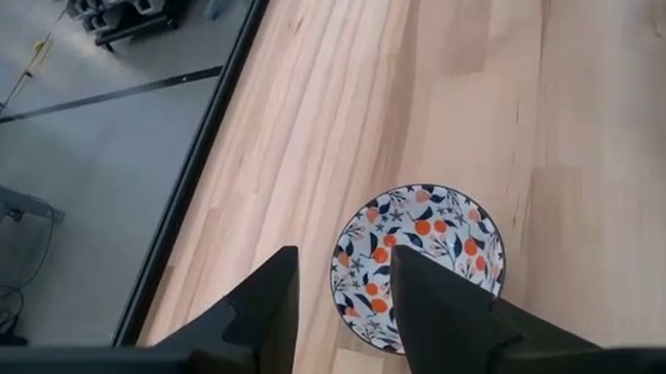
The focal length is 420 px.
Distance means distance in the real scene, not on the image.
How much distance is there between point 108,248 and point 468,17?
2141mm

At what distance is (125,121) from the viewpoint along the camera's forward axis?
2.623 meters

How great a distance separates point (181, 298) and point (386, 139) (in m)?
0.280

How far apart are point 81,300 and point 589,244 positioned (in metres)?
2.274

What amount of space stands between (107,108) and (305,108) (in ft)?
9.354

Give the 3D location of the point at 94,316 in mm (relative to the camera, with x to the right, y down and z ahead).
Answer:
(-1125, 612, 1877)

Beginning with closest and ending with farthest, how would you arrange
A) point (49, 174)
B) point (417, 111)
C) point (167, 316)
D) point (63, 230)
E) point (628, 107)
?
1. point (628, 107)
2. point (417, 111)
3. point (167, 316)
4. point (63, 230)
5. point (49, 174)

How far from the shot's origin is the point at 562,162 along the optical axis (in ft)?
1.067

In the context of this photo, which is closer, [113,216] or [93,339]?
[93,339]

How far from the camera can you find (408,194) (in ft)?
1.034

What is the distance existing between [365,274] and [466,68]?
0.737 ft

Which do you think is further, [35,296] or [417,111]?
[35,296]

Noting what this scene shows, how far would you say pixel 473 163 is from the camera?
1.179 feet

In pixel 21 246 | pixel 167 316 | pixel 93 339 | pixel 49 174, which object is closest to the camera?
pixel 167 316

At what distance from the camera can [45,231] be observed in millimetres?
2459

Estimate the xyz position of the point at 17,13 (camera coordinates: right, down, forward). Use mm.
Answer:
(-3633, -1998, 4581)

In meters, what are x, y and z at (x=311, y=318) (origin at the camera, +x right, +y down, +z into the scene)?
(-0.019, 0.116, 0.364)

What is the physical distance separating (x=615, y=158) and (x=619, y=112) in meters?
0.040

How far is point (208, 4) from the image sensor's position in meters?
2.799

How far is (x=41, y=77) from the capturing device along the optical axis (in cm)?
381.2

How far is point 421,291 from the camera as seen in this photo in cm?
8.3

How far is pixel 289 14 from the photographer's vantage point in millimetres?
612

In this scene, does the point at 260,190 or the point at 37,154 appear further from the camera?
the point at 37,154
